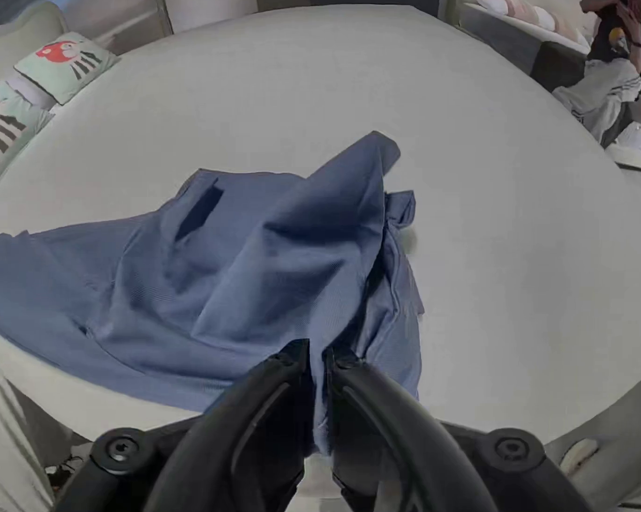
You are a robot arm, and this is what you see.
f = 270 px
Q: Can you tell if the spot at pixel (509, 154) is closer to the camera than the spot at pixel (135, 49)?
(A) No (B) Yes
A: (B) Yes
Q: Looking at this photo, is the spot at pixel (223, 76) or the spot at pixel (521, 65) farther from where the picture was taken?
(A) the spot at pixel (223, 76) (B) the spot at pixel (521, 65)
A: (B) the spot at pixel (521, 65)
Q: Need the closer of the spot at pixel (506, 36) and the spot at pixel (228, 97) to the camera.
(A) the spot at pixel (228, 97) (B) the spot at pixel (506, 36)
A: (A) the spot at pixel (228, 97)
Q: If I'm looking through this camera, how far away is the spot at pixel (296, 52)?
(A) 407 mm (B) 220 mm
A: (A) 407 mm
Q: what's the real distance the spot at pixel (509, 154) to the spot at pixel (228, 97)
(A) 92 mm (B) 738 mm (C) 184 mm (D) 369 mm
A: (D) 369 mm
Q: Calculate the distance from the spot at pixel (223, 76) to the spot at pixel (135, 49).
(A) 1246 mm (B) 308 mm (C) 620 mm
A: (A) 1246 mm
